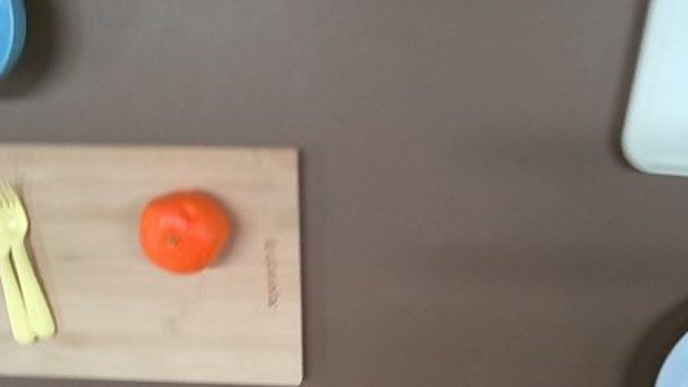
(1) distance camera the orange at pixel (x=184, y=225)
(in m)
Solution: approx. 0.505 metres
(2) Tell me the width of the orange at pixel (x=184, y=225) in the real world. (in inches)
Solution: approx. 3.0 inches
